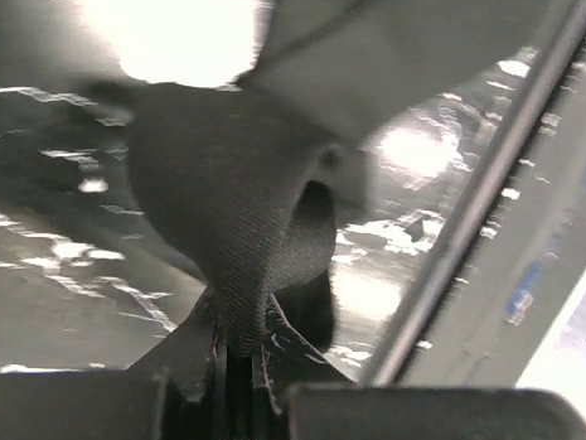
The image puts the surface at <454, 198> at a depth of 30.6 centimetres.
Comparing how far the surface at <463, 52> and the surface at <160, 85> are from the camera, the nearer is the surface at <160, 85>.
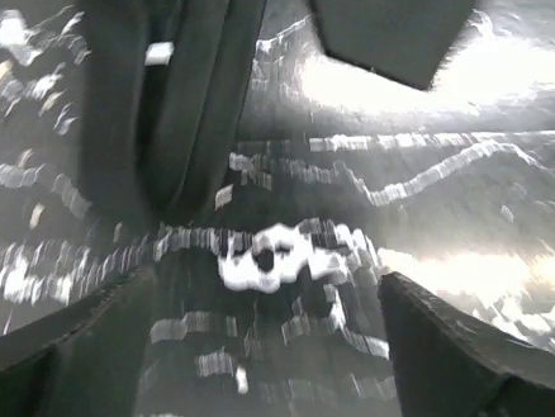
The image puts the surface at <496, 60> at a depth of 21.2 centimetres.
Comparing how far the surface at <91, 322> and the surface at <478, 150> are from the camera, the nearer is the surface at <91, 322>.
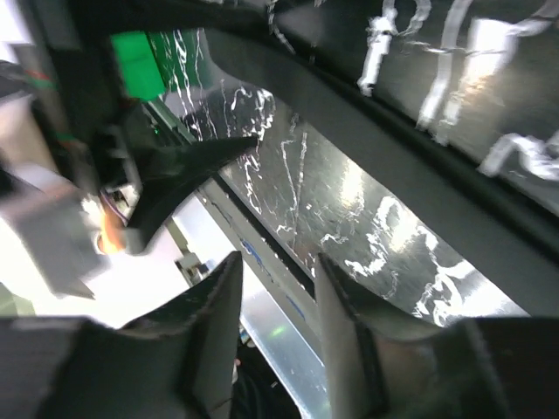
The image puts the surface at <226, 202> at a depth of 47.6 centimetres.
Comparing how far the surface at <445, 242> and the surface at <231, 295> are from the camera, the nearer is the surface at <231, 295>.
